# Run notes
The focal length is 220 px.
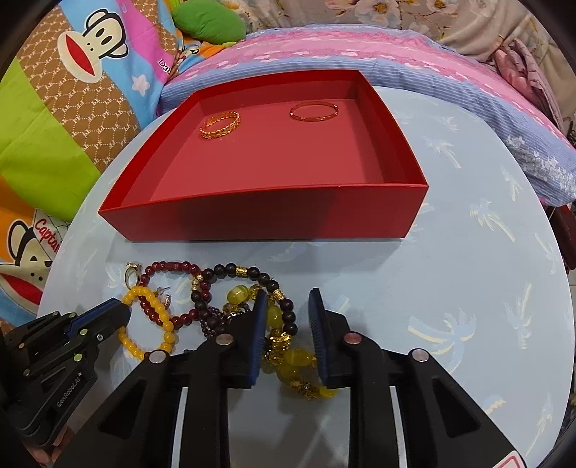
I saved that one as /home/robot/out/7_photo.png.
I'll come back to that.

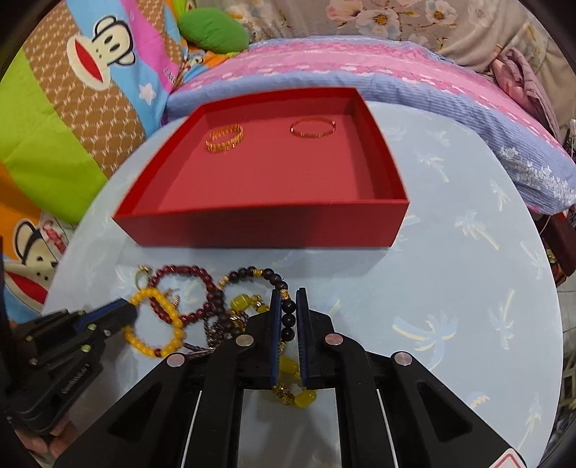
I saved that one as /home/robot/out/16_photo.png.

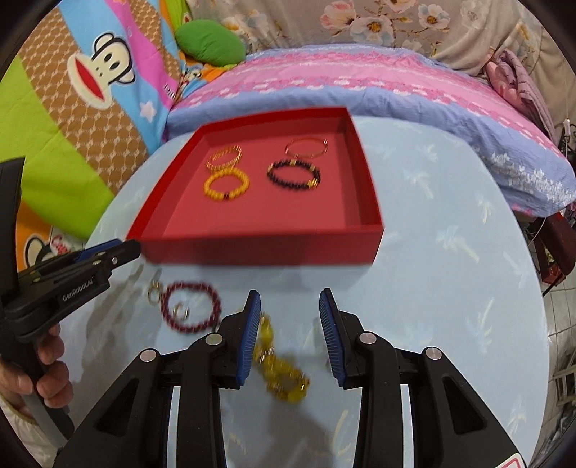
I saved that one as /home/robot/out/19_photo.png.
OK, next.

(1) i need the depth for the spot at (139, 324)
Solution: About 7.3 in.
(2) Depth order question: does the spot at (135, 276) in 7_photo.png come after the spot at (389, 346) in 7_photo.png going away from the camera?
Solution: yes
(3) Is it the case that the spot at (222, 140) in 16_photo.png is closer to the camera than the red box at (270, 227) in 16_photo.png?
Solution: no
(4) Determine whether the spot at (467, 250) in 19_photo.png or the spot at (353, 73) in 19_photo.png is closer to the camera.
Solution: The spot at (467, 250) in 19_photo.png is the nearer one.
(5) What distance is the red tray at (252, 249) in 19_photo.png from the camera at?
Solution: The red tray at (252, 249) in 19_photo.png sits about 6.9 in away.
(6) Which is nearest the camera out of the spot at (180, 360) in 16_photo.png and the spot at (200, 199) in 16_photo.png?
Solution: The closer one is the spot at (180, 360) in 16_photo.png.
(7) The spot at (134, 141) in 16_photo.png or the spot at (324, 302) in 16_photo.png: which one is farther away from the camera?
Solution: The spot at (134, 141) in 16_photo.png is more distant.
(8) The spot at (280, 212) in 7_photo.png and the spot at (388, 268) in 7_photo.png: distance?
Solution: Straight line: 3.0 in.
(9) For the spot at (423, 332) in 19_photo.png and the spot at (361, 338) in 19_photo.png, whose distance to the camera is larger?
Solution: The spot at (423, 332) in 19_photo.png sits farther back.
